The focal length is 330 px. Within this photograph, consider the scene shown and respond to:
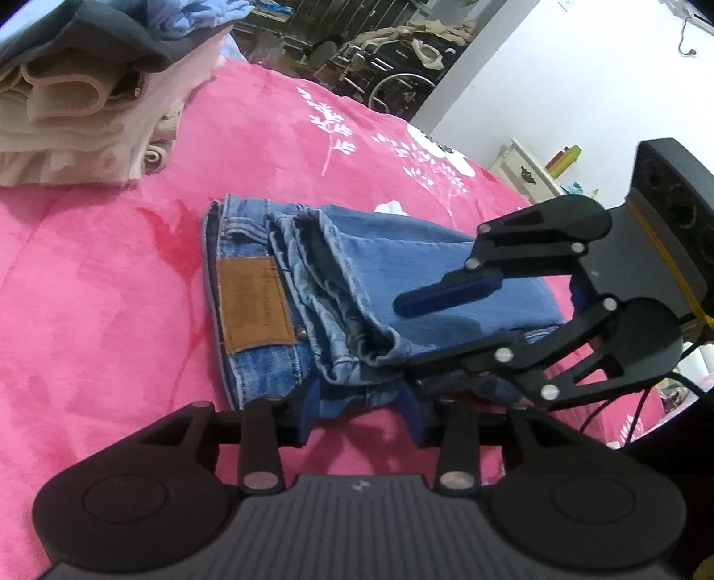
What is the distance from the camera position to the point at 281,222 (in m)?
0.21

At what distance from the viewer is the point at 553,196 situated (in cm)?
132.1

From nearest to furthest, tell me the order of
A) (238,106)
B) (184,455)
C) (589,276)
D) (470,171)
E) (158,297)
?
(184,455) → (589,276) → (158,297) → (238,106) → (470,171)

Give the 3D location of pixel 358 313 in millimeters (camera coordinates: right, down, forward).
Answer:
(-1, 4, 181)

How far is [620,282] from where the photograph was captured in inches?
4.96

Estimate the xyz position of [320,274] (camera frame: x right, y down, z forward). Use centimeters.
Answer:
(-2.4, -1.9, 19.9)

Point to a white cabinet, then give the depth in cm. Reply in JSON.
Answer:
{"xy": [527, 174], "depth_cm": 146.2}

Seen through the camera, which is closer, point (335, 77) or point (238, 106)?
point (238, 106)

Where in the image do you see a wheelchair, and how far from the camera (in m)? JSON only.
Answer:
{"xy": [393, 75], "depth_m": 1.642}

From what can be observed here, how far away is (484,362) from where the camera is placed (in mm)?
143

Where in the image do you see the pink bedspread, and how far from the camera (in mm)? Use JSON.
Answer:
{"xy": [98, 304], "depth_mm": 154}

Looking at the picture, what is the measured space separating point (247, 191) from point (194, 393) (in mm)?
197

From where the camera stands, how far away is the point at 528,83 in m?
1.29

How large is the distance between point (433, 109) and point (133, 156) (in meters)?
1.78

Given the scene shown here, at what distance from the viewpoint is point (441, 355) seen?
0.518 ft

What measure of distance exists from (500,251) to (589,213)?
66 millimetres

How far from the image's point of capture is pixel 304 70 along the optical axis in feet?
5.82

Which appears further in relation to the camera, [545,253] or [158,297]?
[158,297]

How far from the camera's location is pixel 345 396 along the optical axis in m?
0.17

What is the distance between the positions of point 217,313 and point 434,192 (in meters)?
0.41
